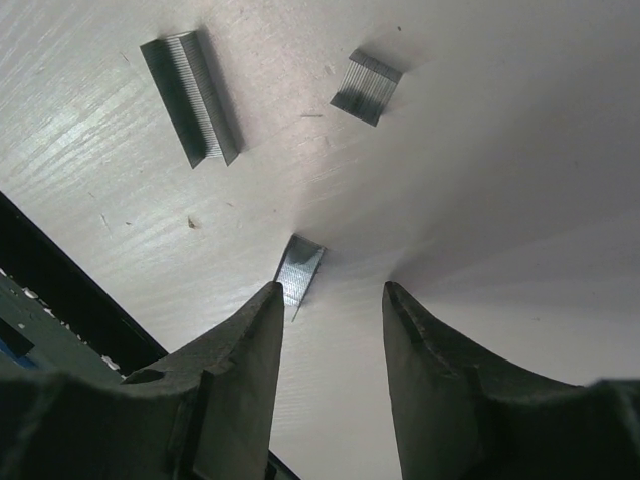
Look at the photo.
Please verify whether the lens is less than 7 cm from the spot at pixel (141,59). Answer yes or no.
no
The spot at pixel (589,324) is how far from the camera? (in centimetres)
Depth: 13.5 cm.
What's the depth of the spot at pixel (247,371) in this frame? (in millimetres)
Around 85 mm.
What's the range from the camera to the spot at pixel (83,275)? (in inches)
The spot at pixel (83,275) sits about 7.9 in away.
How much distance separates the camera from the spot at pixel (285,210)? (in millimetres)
Its depth is about 140 mm.
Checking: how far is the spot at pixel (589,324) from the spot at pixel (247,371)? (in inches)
The distance is about 4.4 in.
